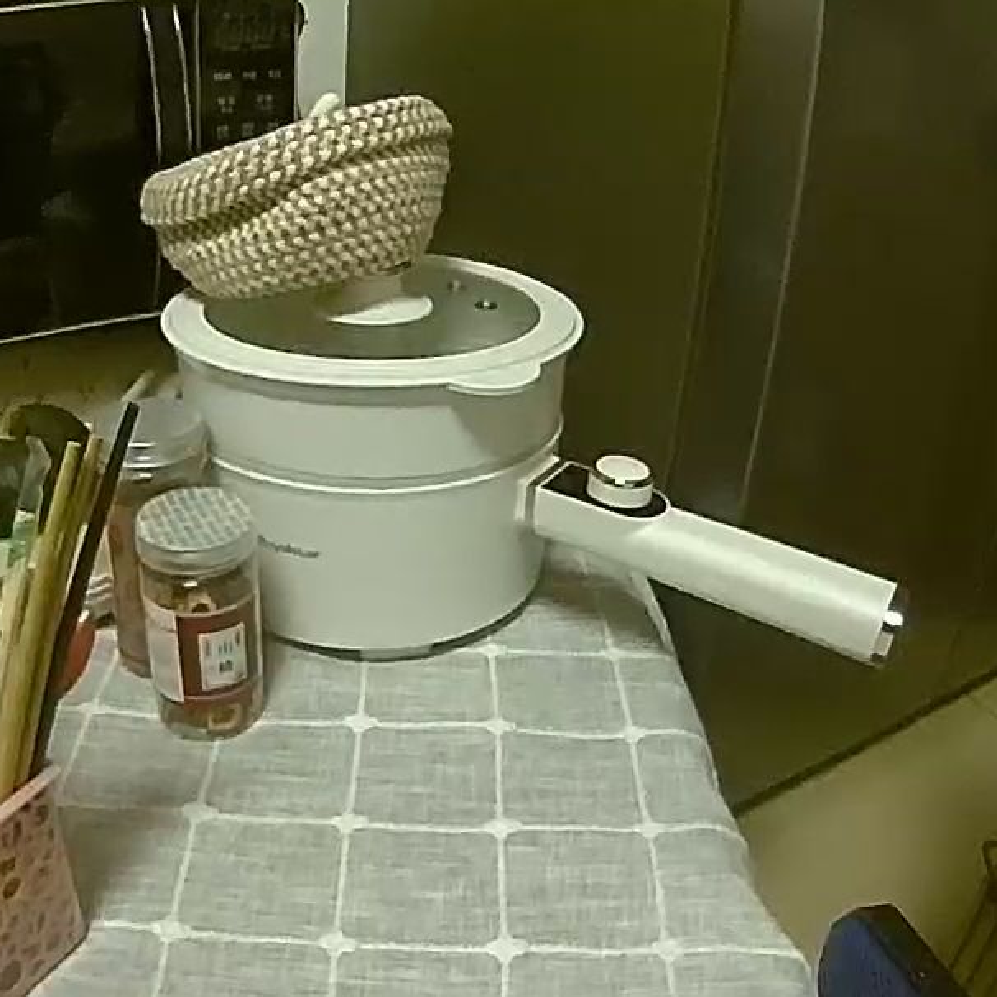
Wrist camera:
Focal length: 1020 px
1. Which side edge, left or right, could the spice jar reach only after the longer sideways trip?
right
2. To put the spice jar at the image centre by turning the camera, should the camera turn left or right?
left
